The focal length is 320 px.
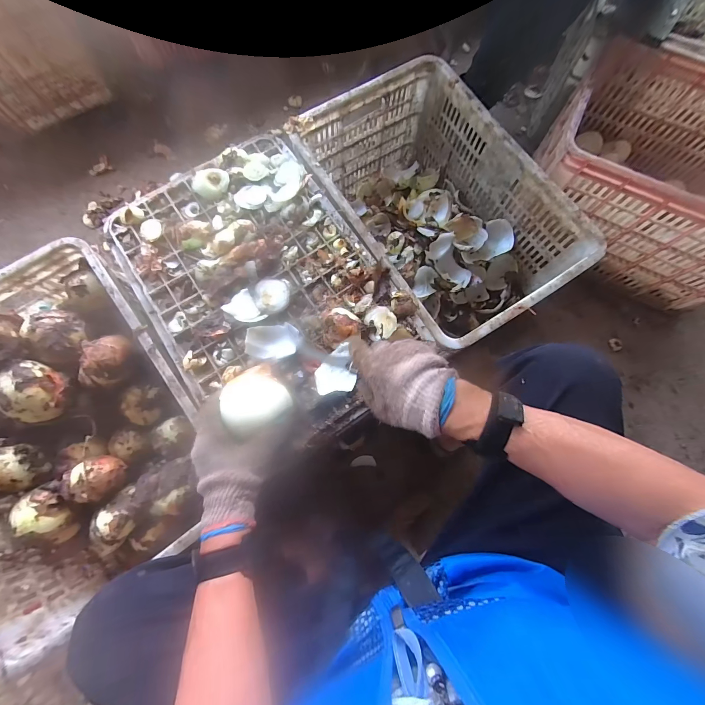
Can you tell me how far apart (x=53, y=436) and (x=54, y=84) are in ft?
3.188

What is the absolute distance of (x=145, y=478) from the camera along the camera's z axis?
19.98 inches

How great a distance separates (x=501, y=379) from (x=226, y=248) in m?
0.459

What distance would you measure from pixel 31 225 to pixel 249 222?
773 mm

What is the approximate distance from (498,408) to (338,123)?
2.211 ft

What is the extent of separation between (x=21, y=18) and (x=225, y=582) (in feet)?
4.294

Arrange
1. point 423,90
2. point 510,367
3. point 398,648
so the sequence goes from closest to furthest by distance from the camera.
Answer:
1. point 398,648
2. point 510,367
3. point 423,90

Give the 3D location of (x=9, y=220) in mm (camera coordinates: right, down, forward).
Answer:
(-909, -350, 835)

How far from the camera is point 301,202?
529 mm

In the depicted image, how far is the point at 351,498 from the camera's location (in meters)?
0.674

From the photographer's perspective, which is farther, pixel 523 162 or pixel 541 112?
pixel 541 112

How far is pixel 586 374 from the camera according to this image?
0.344m

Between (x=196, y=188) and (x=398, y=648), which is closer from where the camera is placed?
(x=398, y=648)

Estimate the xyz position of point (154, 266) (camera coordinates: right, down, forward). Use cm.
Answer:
(-32.1, -13.9, 51.2)

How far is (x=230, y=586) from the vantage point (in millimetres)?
285

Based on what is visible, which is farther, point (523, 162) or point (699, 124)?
point (699, 124)

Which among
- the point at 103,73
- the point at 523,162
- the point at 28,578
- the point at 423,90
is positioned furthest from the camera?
the point at 103,73

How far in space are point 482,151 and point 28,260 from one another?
2.827 ft

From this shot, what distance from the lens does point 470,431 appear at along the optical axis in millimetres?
291

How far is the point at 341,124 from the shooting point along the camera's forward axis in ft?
2.199

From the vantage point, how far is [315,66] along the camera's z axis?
100.8 centimetres

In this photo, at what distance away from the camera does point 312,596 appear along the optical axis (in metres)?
0.388

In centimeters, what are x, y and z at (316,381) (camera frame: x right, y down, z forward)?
(-5.0, 4.1, 44.8)
